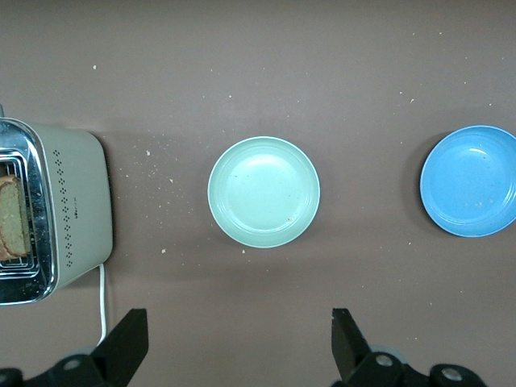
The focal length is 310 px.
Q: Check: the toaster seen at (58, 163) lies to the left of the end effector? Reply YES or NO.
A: YES
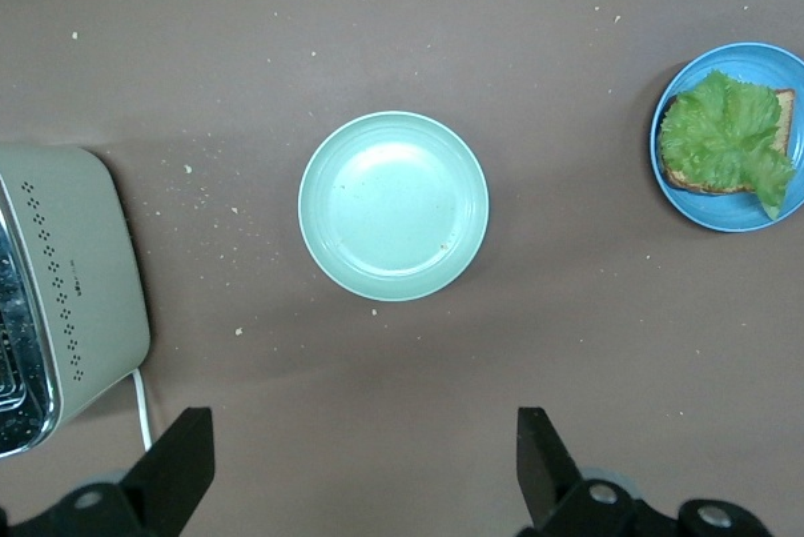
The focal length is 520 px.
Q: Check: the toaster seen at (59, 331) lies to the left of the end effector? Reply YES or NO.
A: YES
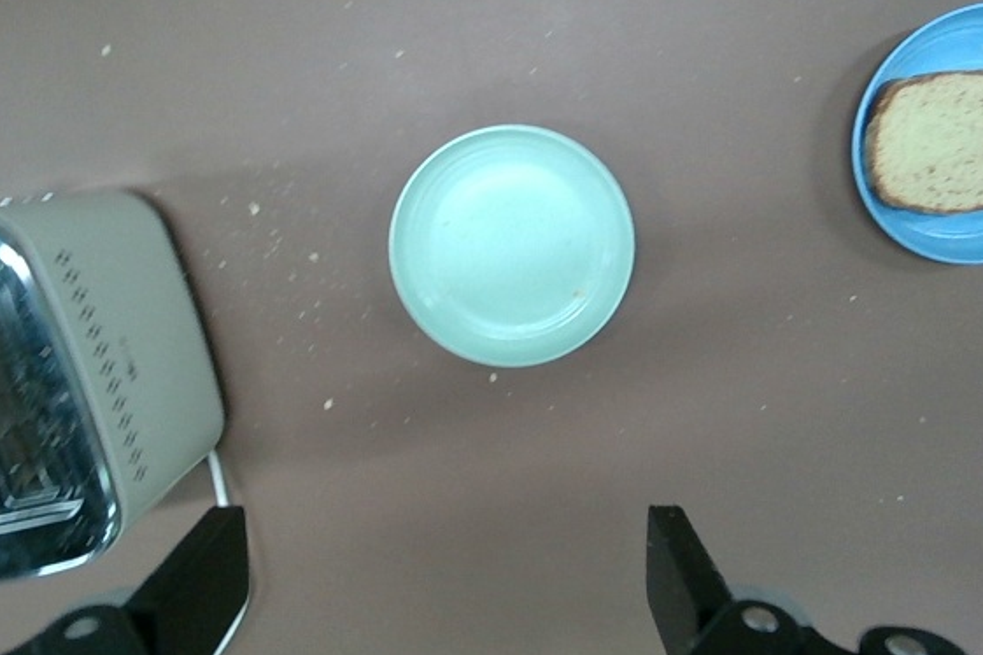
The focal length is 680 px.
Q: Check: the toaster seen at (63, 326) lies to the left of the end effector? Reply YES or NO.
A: YES
